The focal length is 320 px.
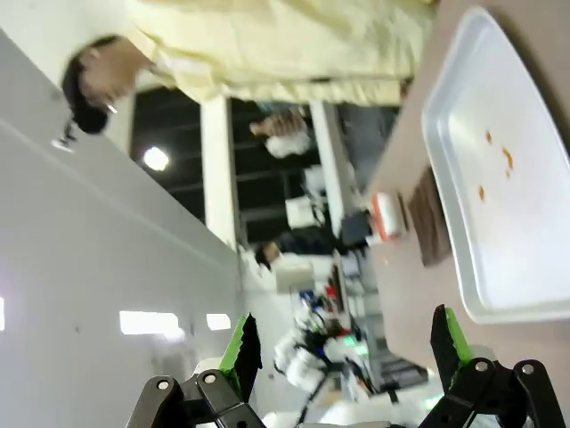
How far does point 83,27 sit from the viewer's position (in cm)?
225.2

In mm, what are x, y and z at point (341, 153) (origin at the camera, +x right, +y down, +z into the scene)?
(421, -482, 2175)

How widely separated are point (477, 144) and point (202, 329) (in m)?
4.190

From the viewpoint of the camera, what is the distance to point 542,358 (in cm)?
27.2

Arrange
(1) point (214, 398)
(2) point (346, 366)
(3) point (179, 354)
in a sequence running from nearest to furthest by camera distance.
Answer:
(1) point (214, 398) → (2) point (346, 366) → (3) point (179, 354)

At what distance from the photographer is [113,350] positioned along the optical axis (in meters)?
2.137

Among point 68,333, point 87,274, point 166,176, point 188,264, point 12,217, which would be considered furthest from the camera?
point 166,176

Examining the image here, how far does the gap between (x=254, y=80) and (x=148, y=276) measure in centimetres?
271.9

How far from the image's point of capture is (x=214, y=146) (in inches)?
281.65

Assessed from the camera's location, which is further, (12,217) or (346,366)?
(346,366)

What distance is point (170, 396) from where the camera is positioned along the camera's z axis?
0.085m

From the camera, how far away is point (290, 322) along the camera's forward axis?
6.022 metres

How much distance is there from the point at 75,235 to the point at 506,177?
2367mm

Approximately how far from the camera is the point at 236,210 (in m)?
6.950

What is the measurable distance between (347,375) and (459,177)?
297.9 cm

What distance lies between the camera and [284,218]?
6899mm

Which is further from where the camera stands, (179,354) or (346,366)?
(179,354)

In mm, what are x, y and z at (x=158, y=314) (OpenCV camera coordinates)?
(-1216, 897, 2998)

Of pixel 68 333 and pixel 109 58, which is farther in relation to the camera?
pixel 68 333

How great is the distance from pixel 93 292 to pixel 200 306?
2.261 meters

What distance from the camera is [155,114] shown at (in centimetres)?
727.9

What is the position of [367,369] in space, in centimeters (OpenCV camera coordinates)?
(66.6, 111.4, 226.4)

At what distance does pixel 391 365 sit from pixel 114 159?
2914 millimetres
